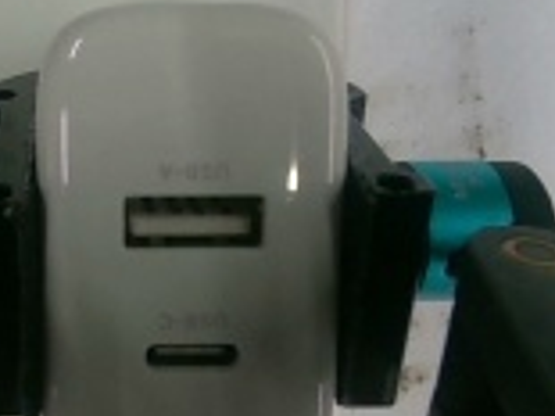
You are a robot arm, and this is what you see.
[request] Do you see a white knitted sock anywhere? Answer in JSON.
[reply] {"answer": false}
[request] Check whether the camera can see a white charger block. Answer in JSON.
[reply] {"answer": true}
[request] Range to the spot at pixel 406,141 (centimeters)? Round it. Answer in JSON.
[reply] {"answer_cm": 16}
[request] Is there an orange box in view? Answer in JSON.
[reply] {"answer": false}
[request] Depth reading at the spot at pixel 478,130 (centimeters)? Round it. Answer in JSON.
[reply] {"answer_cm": 16}
